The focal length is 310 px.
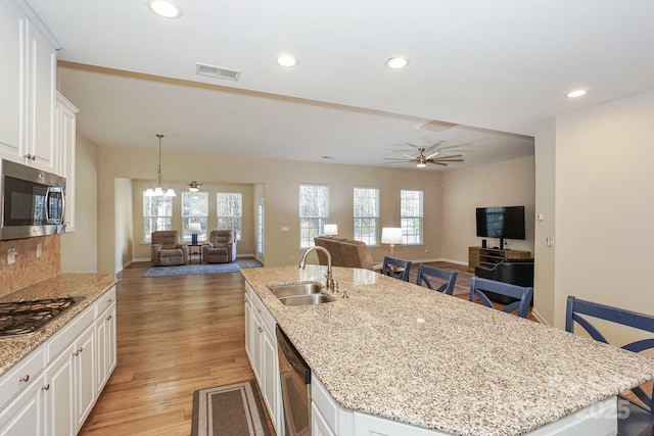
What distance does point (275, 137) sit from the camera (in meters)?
5.50

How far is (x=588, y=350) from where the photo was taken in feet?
4.31

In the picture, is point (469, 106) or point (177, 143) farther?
point (177, 143)

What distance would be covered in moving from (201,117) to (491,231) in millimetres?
7010

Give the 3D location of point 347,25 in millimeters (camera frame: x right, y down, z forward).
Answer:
(130, -1194, 1889)

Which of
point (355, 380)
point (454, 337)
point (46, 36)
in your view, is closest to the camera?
point (355, 380)

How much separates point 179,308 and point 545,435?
4728 millimetres

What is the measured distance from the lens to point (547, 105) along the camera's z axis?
328 cm

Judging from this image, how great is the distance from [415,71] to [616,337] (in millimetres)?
3397

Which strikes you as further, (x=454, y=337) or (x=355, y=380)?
(x=454, y=337)

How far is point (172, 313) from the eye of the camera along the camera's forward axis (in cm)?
436

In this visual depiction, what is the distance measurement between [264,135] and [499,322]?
4679 millimetres

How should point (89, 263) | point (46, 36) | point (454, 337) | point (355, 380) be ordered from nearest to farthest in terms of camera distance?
point (355, 380) → point (454, 337) → point (46, 36) → point (89, 263)

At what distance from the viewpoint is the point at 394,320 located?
5.48 feet

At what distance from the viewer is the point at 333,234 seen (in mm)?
7441

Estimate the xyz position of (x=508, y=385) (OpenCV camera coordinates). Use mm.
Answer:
(607, 561, 1022)

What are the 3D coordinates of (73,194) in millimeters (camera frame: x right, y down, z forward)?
(-2022, -187, 2432)

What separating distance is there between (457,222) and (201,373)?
8.23 meters

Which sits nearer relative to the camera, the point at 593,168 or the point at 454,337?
the point at 454,337

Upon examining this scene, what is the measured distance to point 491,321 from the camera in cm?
167

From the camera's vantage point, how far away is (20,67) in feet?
5.64

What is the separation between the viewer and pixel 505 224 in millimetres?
7328

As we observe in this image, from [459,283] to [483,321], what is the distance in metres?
4.99
